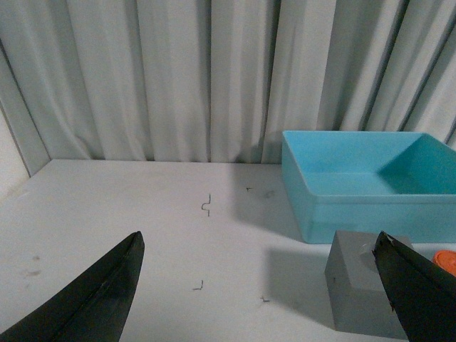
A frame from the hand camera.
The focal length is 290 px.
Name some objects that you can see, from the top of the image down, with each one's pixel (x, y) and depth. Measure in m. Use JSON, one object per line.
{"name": "white curtain", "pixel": [199, 80], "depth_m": 0.569}
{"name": "orange round object", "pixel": [446, 259], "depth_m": 0.327}

